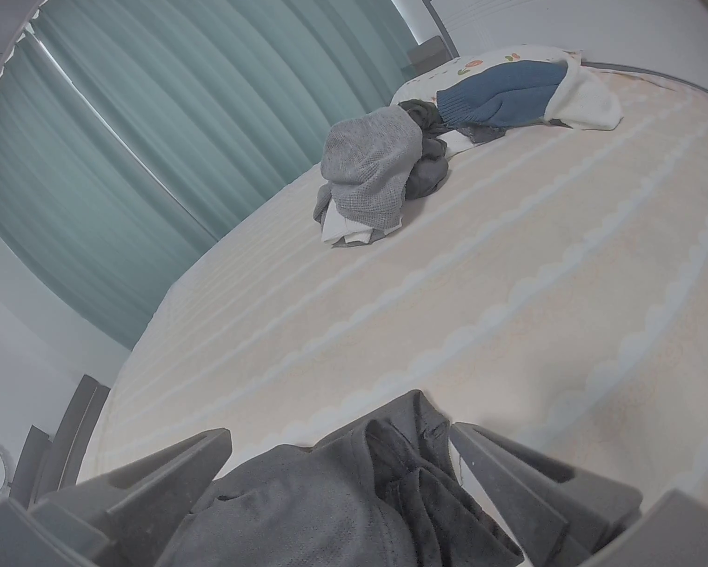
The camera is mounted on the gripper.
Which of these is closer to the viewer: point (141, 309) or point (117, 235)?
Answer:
Point (117, 235)
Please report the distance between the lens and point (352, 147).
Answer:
Approx. 0.30 meters
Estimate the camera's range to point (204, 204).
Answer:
Approx. 1.32 meters
